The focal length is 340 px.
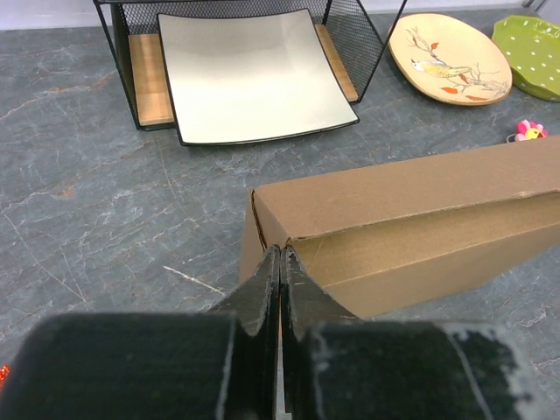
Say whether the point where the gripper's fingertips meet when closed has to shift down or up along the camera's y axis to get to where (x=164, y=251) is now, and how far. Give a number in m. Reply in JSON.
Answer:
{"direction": "down", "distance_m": 0.022}

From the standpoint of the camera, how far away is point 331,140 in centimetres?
44.5

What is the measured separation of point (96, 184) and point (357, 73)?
355mm

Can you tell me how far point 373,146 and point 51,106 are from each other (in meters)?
0.40

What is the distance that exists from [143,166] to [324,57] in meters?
0.28

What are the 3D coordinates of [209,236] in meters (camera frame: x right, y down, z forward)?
(-0.080, 0.027, 0.363)

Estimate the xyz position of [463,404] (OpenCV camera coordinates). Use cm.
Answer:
(1.5, 1.7, 2.9)

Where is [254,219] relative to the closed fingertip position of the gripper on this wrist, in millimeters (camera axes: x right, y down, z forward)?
(-15, -14, 38)

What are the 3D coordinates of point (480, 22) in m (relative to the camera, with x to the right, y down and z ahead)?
(0.365, -0.352, 0.631)

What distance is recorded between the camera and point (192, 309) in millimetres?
328

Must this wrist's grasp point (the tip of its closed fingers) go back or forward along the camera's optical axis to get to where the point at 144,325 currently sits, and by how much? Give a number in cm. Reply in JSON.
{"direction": "back", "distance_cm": 11.5}

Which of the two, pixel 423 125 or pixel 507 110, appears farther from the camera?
pixel 507 110

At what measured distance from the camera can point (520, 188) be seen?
0.628ft

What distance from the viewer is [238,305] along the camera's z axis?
0.273ft

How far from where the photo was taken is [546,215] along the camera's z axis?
226 millimetres

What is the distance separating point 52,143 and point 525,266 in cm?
56.9

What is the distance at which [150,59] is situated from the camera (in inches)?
17.37

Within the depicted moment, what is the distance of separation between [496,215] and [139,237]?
316 mm

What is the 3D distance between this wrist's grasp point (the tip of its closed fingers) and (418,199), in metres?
0.08

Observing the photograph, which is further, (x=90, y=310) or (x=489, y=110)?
(x=489, y=110)

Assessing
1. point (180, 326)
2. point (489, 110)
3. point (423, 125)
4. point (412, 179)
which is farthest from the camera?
point (489, 110)

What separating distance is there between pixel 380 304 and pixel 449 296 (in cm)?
12.5

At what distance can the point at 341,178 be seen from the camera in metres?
0.19

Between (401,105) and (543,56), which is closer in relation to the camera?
(401,105)

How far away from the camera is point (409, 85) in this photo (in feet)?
1.70

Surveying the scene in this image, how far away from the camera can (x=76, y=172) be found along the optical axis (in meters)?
0.37

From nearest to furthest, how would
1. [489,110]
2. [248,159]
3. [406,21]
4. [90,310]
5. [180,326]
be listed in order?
1. [180,326]
2. [90,310]
3. [248,159]
4. [489,110]
5. [406,21]
